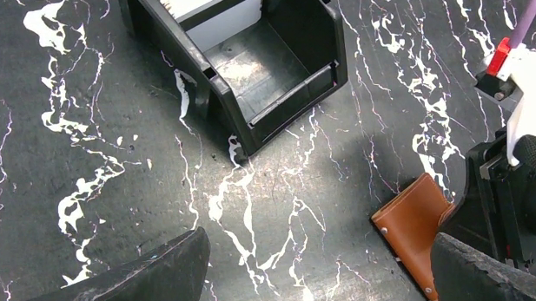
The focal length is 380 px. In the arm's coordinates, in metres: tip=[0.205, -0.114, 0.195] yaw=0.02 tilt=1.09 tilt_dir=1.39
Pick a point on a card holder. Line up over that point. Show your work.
Card holder: pixel (412, 228)
Where the gripper would land: (243, 249)
Gap right in the image ≈ 0.153 m
Gap up in the image ≈ 0.020 m
Image right, in the arm's axes = (cos(yaw), sin(yaw)) = (cos(0.02), sin(0.02)) = (1.000, 0.020)
Image up, in the arm's axes = (-sin(yaw), cos(yaw)) = (-0.020, 1.000)
Move = gap right · image right + gap up · image up = 0.153 · (1.000, 0.020) + 0.020 · (-0.020, 1.000) = (0.153, 0.023) m
Target = tip + move = (0.205, -0.114) + (0.153, 0.023) = (0.358, -0.091) m
Distance to move = √(0.153² + 0.023²) = 0.155 m
Already lined up (within 0.02 m)? 0.155 ≥ 0.02, so no
